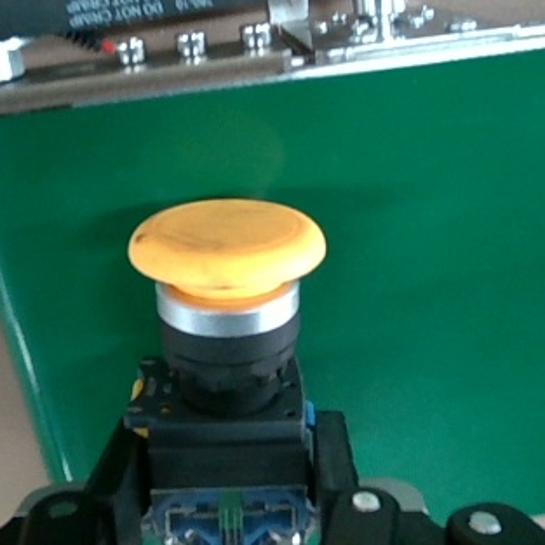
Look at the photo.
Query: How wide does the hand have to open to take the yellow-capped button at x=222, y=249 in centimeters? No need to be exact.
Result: Roughly 4 cm
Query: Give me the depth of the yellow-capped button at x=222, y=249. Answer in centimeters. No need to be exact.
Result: Roughly 13 cm
